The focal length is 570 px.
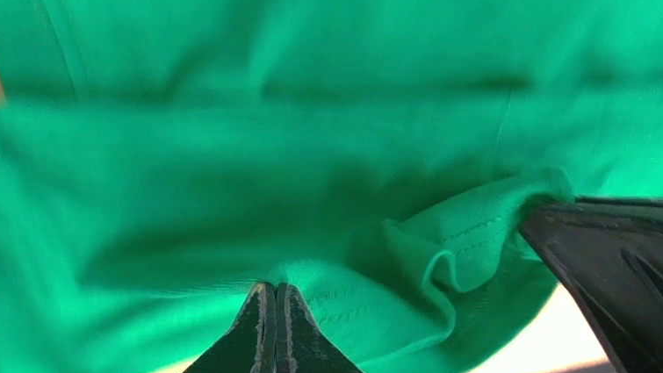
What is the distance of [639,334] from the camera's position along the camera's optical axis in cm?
16.6

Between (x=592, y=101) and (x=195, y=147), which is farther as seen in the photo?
(x=592, y=101)

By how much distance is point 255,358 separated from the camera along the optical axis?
0.299ft

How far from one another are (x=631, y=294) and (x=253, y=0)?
14.6cm

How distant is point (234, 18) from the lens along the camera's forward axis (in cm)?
19.2

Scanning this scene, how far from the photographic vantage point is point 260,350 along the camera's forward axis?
0.312 ft

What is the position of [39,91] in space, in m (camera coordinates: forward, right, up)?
(0.179, -0.095, 0.031)

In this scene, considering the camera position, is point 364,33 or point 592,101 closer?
point 364,33

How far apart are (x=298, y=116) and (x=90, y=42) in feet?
0.243

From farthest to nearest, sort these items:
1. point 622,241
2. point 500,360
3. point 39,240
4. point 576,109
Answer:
point 500,360, point 576,109, point 39,240, point 622,241

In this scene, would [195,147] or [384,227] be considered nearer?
[195,147]

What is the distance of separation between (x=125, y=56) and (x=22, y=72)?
0.033 metres

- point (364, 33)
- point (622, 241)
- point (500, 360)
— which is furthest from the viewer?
point (500, 360)

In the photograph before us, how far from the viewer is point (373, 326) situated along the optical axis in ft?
0.686

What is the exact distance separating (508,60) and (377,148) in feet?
0.209

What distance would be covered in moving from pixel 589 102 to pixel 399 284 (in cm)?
11.5

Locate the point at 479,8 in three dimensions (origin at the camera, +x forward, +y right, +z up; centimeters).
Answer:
(22.2, 5.4, 6.6)

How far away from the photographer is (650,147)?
268 mm

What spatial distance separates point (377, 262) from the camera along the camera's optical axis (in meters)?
0.219

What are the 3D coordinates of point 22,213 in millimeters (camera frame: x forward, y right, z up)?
(186, -106, -9)

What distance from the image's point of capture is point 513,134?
0.241 m

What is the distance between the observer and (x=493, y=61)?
23.2cm

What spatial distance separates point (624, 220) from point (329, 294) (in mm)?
99
